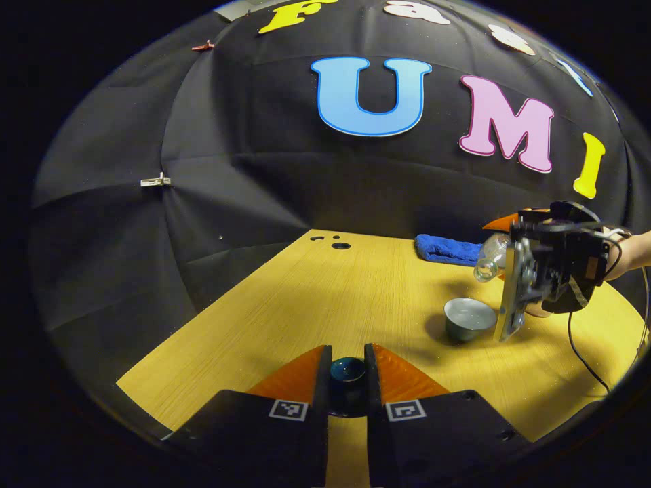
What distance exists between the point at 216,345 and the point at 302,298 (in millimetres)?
178

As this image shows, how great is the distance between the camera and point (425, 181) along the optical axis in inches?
21.51

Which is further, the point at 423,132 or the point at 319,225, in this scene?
the point at 319,225

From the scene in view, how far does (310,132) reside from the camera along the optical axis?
55.0 cm

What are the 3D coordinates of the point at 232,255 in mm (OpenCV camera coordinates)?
(-333, 47, 716)

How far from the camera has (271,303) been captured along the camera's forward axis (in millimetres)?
350

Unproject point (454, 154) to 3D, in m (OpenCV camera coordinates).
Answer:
(0.355, -0.291, 0.477)

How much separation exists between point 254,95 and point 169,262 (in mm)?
658

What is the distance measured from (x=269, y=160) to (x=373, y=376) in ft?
2.261

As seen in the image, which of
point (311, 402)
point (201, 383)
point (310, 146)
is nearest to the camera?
point (311, 402)

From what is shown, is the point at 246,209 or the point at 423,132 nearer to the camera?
the point at 423,132

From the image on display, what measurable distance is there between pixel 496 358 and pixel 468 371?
2.17 inches

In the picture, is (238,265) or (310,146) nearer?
(310,146)

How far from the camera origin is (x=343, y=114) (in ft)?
1.618

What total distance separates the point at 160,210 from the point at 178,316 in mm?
394

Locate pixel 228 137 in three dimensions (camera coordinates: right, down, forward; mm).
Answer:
(-336, -406, 590)

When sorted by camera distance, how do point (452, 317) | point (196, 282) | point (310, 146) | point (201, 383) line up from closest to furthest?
1. point (201, 383)
2. point (452, 317)
3. point (310, 146)
4. point (196, 282)

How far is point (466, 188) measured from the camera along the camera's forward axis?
515 mm

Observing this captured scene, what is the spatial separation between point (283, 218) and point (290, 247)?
6.08 inches

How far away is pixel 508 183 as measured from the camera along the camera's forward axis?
451 mm

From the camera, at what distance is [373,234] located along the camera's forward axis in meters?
0.704

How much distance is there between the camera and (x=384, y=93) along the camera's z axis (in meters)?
0.436

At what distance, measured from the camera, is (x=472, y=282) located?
401mm
